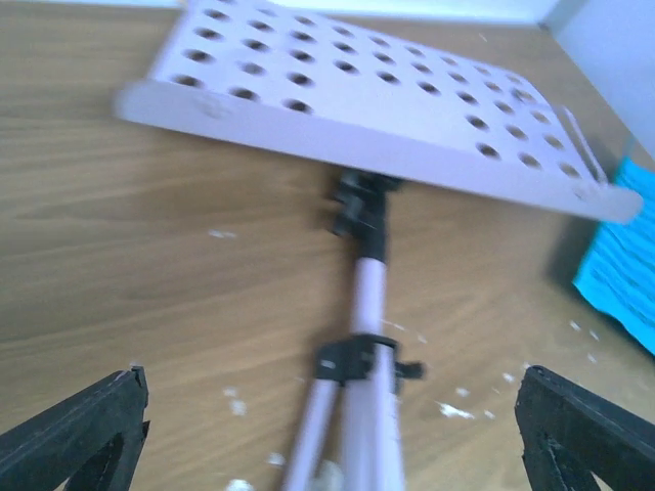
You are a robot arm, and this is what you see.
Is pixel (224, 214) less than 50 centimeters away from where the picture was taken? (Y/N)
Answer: Y
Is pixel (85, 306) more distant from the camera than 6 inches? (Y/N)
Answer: Y
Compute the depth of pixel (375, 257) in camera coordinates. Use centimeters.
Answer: 30.1
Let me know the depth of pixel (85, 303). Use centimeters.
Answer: 25.0
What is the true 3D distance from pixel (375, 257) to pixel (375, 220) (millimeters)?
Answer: 34
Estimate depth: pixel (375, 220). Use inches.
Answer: 12.5
